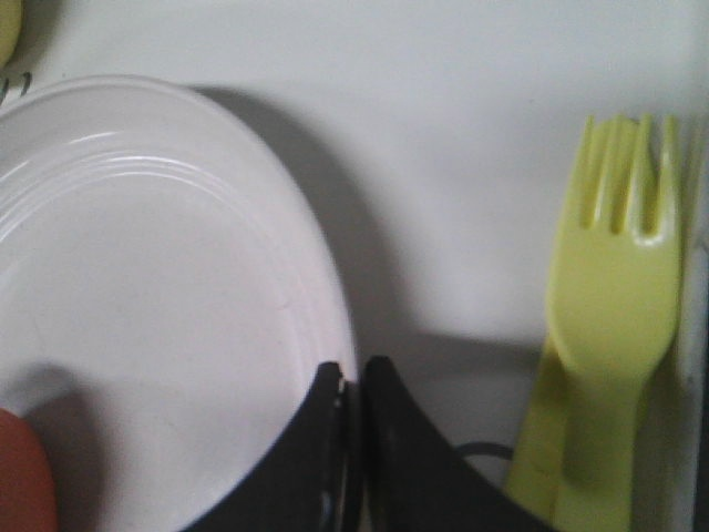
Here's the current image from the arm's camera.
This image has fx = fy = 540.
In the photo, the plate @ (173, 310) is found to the left of the gripper.
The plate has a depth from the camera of sixteen centimetres.
